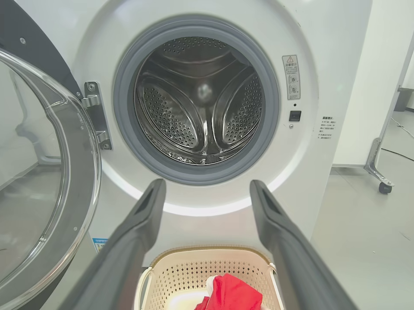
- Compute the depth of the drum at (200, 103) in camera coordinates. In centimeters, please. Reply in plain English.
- The depth of the drum at (200, 103) is 52.2 centimeters.
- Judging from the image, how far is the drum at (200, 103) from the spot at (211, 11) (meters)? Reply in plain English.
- In the real scene, the drum at (200, 103) and the spot at (211, 11) are separated by 0.196 meters, point to point.
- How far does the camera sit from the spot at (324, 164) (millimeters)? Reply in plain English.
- The estimated depth of the spot at (324, 164) from the camera is 451 millimeters.
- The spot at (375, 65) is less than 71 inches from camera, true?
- yes
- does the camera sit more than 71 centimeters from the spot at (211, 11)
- no
